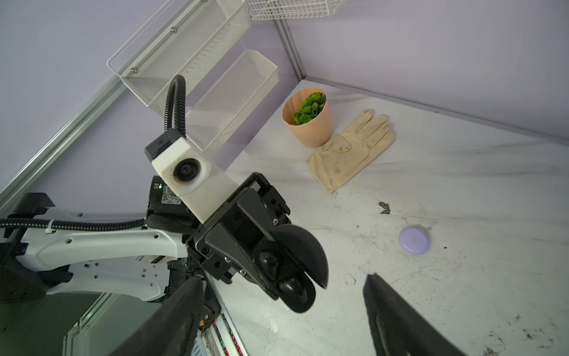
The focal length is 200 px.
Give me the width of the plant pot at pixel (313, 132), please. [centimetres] 11.7
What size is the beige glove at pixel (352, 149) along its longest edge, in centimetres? 24.0
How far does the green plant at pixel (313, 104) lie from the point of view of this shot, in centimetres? 56.1
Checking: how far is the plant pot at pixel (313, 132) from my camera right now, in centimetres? 55.7
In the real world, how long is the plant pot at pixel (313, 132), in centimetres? 16.5
